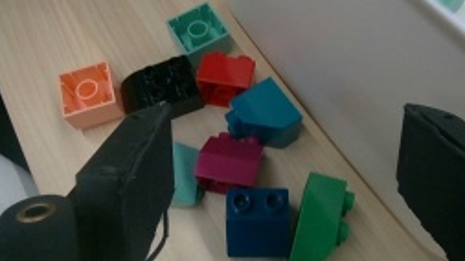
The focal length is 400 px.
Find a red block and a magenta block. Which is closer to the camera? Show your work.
Red block: pixel (226, 72), depth ≈ 23.3 cm
Magenta block: pixel (230, 157), depth ≈ 21.0 cm
Compare the depths: 21.0 < 23.3
Closer: magenta block
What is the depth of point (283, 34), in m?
0.213
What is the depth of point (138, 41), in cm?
28.5
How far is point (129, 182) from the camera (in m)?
0.070
